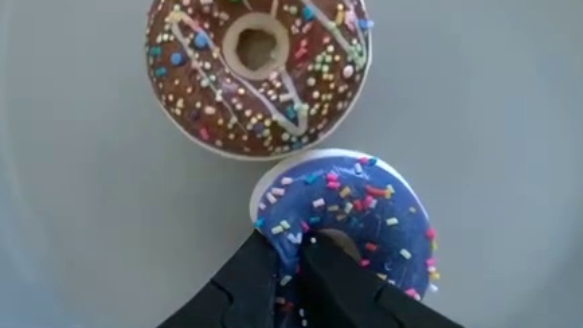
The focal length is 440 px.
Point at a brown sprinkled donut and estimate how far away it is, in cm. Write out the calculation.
Pixel: (259, 28)
Edges: (153, 84), (363, 2)
Size in pixels = sqrt((363 - 153)^2 + (84 - 2)^2) = 225 px
Physical size ≈ 4.5 cm
Distance from the camera = focal length * physical size / size in pixels = 440 * 4.5 / 225 = 8.8 cm
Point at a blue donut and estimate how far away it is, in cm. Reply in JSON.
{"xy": [335, 192], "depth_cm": 9.3}
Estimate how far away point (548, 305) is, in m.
0.10
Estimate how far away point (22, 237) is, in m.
0.11
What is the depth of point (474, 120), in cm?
10.3
